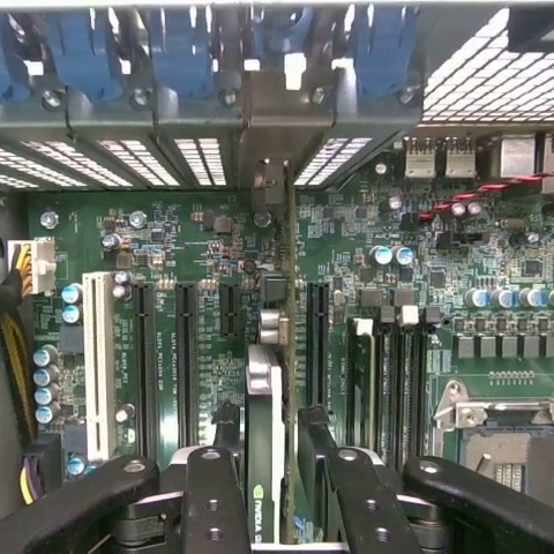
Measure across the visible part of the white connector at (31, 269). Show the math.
True size ≈ 2.3 cm
Opposite edges: (30, 240), (32, 294)
Apparent size = √((32 - 30)² + (294 - 240)²) = 54 px
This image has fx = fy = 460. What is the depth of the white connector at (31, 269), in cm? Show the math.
Distance from the camera = focal length · true size / apparent size = 460 · 2.3 / 54 = 19.6 cm
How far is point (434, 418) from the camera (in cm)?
22.0
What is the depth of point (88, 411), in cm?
20.7
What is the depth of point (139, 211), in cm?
21.5
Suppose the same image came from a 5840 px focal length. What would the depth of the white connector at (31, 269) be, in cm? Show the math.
Distance from the camera = focal length · true size / apparent size = 5840 · 2.3 / 54 = 248.7 cm
